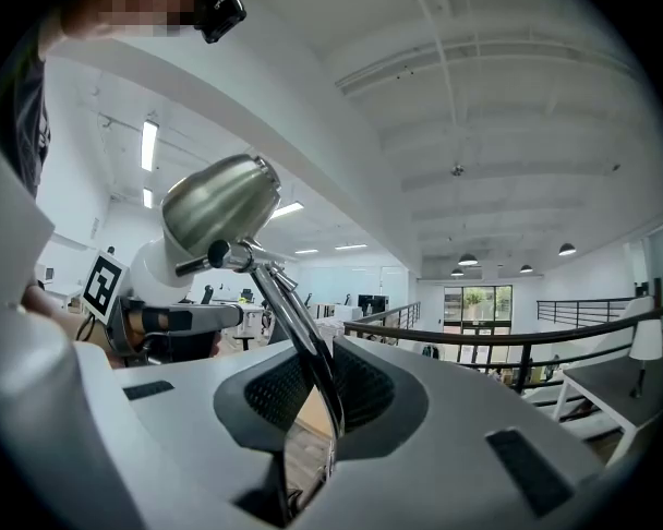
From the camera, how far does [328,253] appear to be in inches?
274.55

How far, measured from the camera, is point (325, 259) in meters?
6.974

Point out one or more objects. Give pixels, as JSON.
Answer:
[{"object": "shade", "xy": [219, 207]}]

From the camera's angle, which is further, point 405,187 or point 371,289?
point 371,289

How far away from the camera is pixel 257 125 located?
728 mm

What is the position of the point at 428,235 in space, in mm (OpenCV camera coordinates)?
(3508, -1074, 5452)

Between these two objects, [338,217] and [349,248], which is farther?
[349,248]

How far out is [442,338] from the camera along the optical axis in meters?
1.081

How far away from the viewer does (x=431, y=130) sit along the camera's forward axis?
1.811 metres

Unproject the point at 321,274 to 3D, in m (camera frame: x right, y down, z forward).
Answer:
(-0.439, 0.392, 6.918)

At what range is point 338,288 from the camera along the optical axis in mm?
6490

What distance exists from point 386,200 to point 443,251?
588.7cm

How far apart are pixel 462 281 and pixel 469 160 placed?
19.390ft

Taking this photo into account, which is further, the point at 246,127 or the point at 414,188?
the point at 414,188

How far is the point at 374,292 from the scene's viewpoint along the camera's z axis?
5.891 m

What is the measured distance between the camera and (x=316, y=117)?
1.078m

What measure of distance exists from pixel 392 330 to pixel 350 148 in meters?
1.842

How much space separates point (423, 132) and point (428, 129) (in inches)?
3.31
